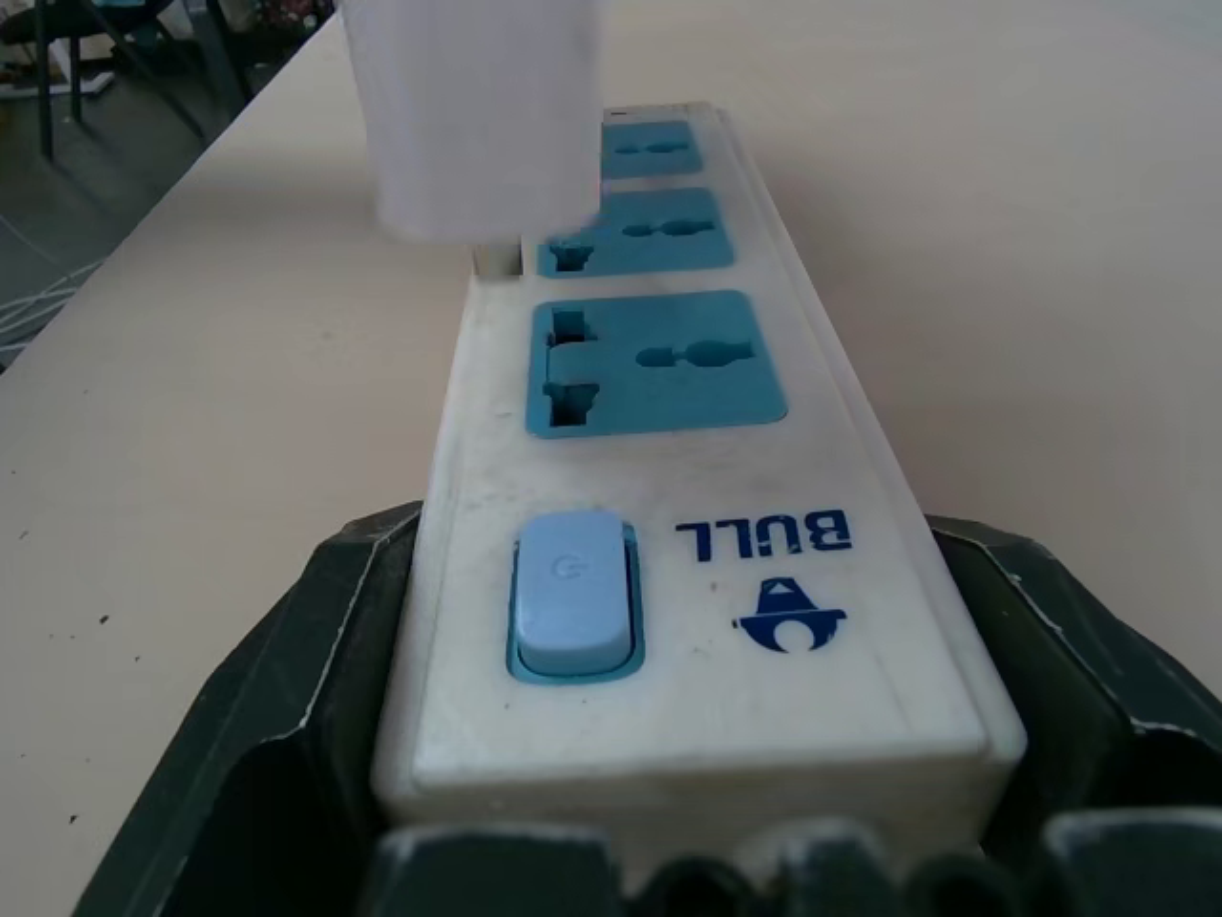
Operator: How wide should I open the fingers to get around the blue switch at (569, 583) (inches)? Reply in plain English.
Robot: The width of the blue switch at (569, 583) is 0.4in.
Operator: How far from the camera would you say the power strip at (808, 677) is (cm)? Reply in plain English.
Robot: Along the camera's viewing axis, the power strip at (808, 677) is 6.5cm out.
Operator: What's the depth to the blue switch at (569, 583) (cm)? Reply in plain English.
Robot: The blue switch at (569, 583) lies at roughly 7.0cm from the camera.
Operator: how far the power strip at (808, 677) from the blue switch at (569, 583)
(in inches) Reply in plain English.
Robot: The estimated distance from the blue switch at (569, 583) to the power strip at (808, 677) is 0.9in.
